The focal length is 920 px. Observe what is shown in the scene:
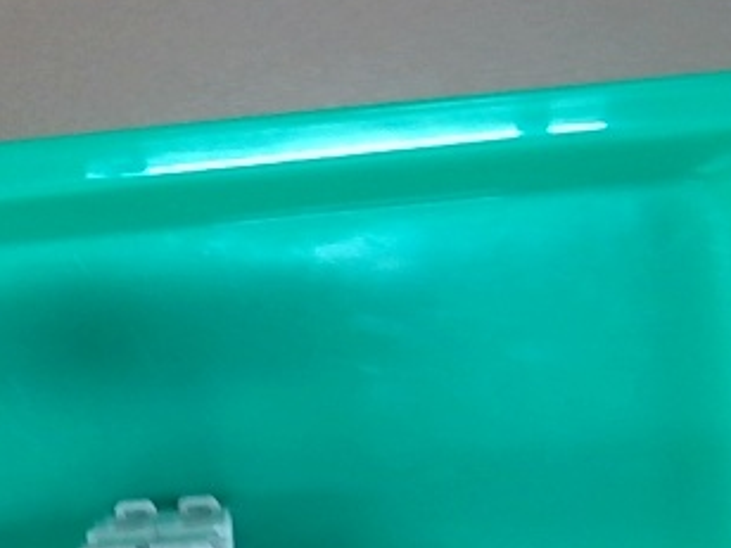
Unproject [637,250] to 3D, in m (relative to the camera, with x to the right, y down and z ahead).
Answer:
(0.073, -0.006, 0.265)

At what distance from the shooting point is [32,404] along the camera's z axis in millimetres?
246

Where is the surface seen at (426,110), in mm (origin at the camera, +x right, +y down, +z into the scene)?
(14, -39, 227)

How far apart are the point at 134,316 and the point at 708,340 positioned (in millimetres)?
158

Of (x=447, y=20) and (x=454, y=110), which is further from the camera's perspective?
(x=447, y=20)

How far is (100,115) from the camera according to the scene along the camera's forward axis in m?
0.25

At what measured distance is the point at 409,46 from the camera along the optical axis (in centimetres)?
25.7

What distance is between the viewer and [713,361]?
0.27 m

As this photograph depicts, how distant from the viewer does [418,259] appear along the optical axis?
0.848 feet

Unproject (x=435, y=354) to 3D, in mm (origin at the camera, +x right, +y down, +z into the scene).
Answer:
(19, 23, 260)

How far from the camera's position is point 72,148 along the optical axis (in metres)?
0.21

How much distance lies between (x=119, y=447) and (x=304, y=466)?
2.06 inches

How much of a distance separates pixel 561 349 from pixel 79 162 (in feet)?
0.46

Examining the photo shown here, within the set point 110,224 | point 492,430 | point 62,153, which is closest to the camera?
point 62,153

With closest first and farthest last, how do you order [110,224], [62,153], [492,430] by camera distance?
[62,153] < [110,224] < [492,430]

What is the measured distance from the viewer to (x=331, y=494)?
258 mm

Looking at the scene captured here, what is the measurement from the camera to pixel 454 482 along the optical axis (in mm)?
261

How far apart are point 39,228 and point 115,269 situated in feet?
0.08

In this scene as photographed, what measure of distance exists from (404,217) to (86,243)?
3.46 inches

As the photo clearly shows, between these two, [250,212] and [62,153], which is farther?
[250,212]

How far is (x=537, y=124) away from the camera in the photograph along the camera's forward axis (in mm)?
231

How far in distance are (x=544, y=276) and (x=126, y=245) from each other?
115 mm

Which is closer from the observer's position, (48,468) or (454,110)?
(454,110)
